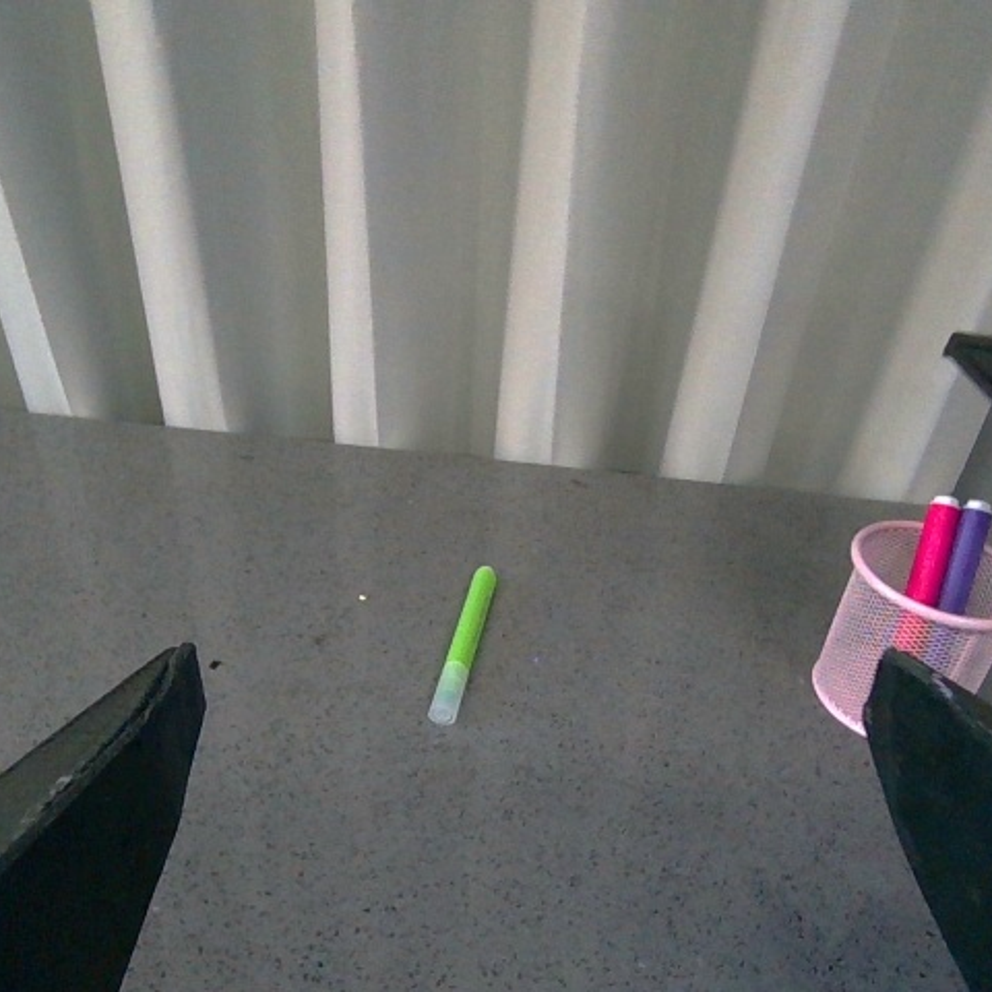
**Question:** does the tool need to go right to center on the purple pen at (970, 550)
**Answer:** yes

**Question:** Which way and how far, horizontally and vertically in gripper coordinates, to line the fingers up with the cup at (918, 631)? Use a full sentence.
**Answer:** To center the cup at (918, 631) on the tool axis, the gripper moves 22.6 cm to the right and 18.9 cm down.

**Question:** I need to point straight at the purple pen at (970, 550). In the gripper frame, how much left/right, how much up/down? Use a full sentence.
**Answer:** The sideways and vertical offset from the gripper's axis to the purple pen at (970, 550) is 24.9 cm to the right and 15.1 cm down.

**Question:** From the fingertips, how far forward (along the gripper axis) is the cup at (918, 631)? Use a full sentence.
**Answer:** Ignoring sideways offset, the cup at (918, 631) is ahead of the fingertips along the gripper's pointing direction by 24.6 cm.

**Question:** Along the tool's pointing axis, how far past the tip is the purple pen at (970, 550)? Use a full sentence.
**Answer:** The forward distance from the fingertips along the gripper's pointing direction to the purple pen at (970, 550) is 26.2 cm.

